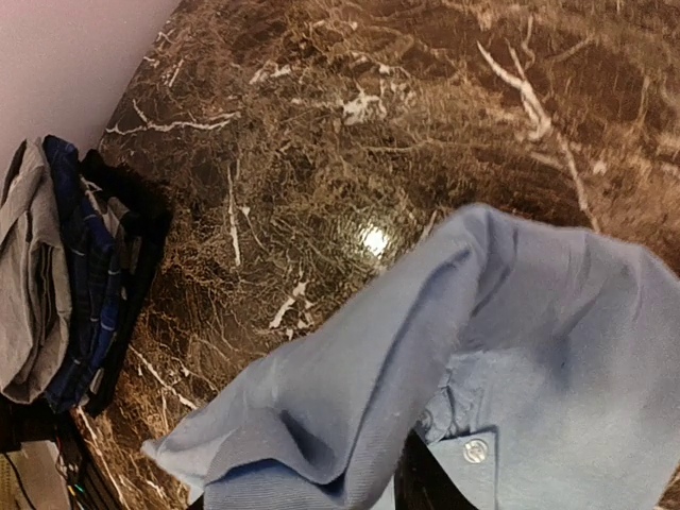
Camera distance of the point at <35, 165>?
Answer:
Approximately 265 mm.
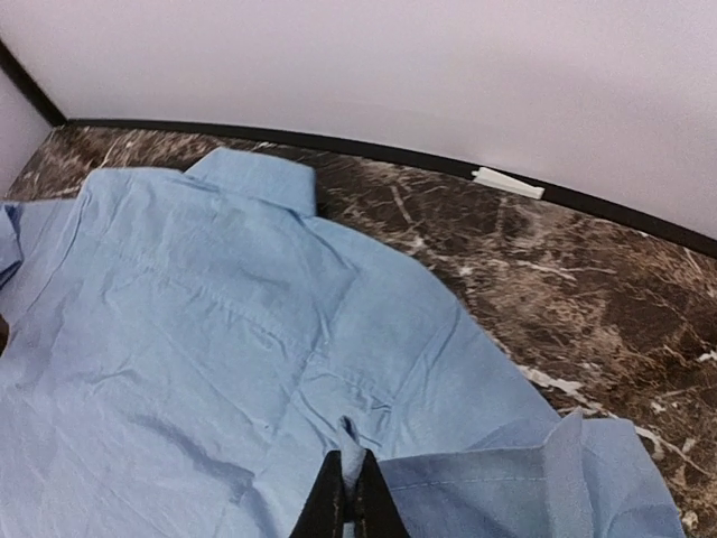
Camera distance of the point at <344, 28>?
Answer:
Approximately 264 mm.
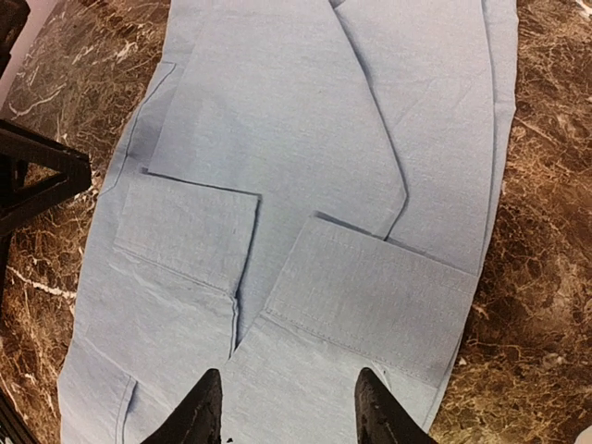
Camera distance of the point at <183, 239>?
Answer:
Approximately 198 mm.
